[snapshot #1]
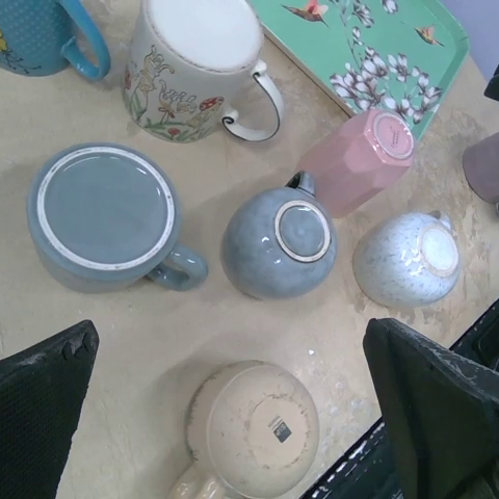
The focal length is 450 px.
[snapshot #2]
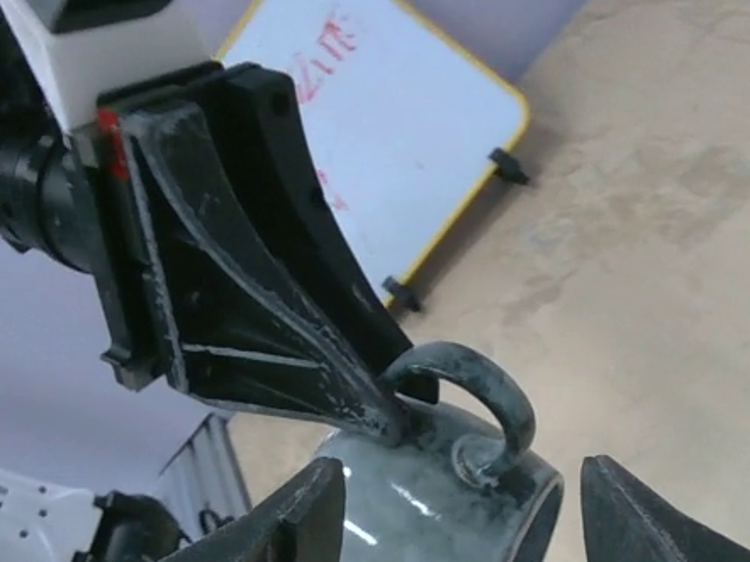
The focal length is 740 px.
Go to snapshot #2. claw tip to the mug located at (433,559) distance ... 100 millimetres
